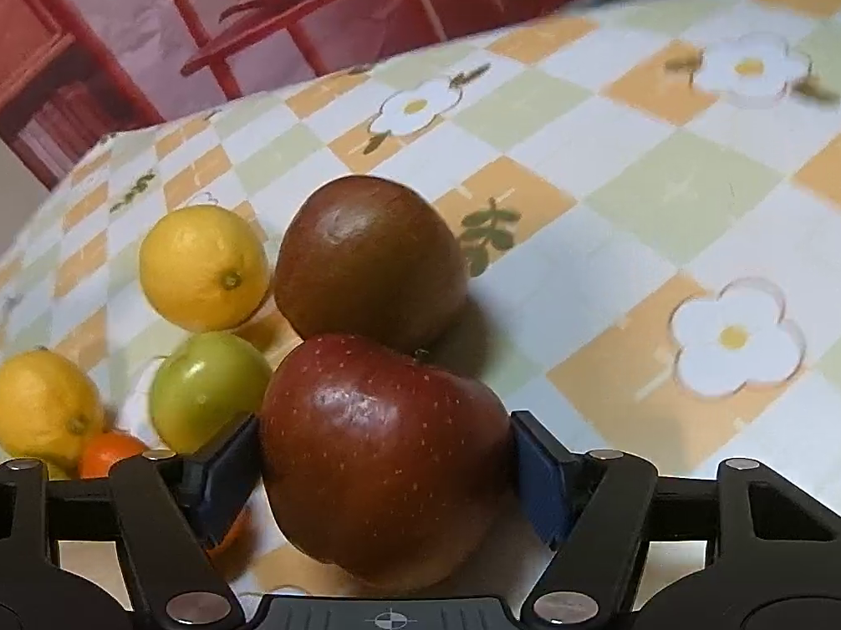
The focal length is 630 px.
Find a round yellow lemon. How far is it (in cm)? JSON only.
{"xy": [204, 268], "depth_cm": 24.1}
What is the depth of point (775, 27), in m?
0.237
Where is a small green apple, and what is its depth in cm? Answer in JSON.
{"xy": [208, 389], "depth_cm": 19.4}
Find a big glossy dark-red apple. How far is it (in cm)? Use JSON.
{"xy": [384, 456], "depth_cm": 11.0}
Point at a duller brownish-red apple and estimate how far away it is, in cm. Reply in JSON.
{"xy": [371, 264], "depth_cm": 17.0}
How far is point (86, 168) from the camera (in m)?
0.611
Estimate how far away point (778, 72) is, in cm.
21.5
